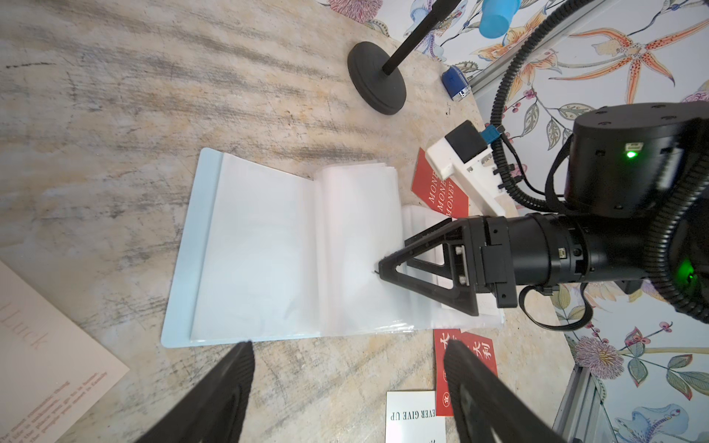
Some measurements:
> What is the separation between the fingertips and the pale blue photo album @ (180, 307) in cm?
14.2
